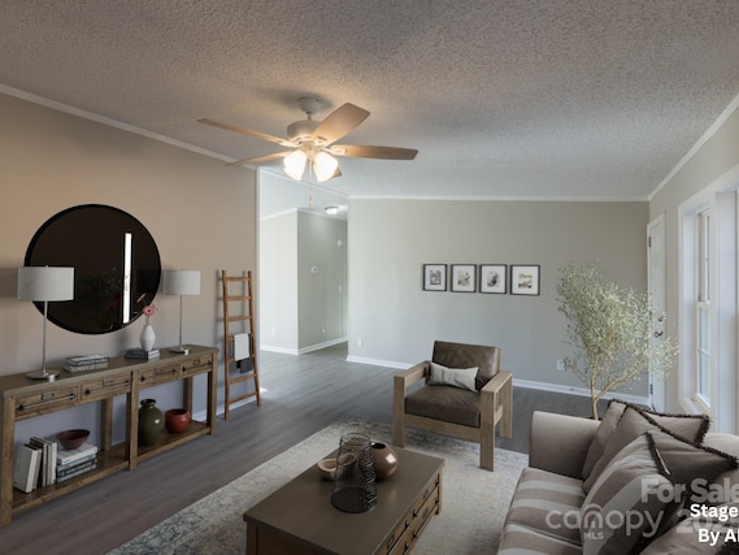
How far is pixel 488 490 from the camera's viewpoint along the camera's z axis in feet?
9.44

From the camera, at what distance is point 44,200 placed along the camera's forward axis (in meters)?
2.86

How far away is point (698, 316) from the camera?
336 centimetres

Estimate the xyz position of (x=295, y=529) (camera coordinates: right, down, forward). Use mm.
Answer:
(-319, 1081, 1754)

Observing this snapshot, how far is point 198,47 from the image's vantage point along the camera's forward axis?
2021mm

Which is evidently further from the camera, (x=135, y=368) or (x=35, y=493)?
(x=135, y=368)

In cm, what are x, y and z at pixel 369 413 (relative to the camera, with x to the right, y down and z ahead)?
(0, 145, 438)

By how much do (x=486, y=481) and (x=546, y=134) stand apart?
260cm

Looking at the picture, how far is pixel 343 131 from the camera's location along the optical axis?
2.35 meters

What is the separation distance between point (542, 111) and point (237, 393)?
3.93 m

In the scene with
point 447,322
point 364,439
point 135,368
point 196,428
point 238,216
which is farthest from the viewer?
point 447,322

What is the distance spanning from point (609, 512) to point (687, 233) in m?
2.81

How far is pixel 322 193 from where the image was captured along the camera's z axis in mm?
6355

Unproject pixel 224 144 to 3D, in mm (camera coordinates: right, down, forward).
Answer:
(-1362, -1238, 3806)

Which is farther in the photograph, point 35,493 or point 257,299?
point 257,299

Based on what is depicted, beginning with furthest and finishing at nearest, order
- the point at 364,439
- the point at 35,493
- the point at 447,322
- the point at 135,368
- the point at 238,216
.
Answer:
the point at 447,322 → the point at 238,216 → the point at 135,368 → the point at 35,493 → the point at 364,439

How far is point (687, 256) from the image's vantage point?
3.36 metres

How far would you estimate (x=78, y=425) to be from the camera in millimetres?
3066

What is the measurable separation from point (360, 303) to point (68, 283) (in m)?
4.44

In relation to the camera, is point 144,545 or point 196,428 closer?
point 144,545

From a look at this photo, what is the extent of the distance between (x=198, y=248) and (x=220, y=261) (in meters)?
0.30

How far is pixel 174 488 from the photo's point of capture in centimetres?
281
